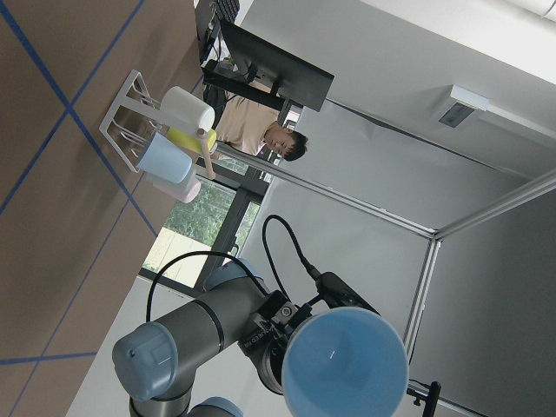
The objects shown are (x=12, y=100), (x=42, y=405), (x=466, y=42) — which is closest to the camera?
(x=12, y=100)

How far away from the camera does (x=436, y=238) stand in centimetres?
143.4

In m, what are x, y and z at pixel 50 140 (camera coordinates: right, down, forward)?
(-0.334, -0.104, 0.592)

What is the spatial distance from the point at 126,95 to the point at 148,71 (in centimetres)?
9.2

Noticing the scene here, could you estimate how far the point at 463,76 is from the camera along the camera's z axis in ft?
7.799

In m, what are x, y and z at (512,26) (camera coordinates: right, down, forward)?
(1.299, -1.022, 2.226)

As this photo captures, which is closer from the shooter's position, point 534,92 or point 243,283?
point 243,283

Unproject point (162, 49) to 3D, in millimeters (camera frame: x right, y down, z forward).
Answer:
(-238, -331, 825)

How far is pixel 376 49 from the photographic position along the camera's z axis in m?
2.436

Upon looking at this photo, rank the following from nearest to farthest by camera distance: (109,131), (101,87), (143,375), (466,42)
(143,375) < (101,87) < (109,131) < (466,42)

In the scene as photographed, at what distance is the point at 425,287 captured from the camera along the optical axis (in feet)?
4.513

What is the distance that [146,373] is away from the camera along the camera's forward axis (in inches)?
17.49

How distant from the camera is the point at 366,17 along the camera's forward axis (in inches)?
88.85

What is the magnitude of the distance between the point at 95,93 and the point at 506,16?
2397 mm

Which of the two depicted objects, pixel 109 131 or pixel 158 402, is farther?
pixel 109 131

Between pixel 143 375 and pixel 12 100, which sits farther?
pixel 12 100

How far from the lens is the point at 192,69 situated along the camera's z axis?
103.6 centimetres

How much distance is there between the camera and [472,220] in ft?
3.993

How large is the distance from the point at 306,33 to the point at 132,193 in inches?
76.57

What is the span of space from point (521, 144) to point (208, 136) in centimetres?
260.4

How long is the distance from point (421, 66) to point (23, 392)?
96.45 inches

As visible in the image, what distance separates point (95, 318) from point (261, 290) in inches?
27.00

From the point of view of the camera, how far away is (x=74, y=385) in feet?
3.711
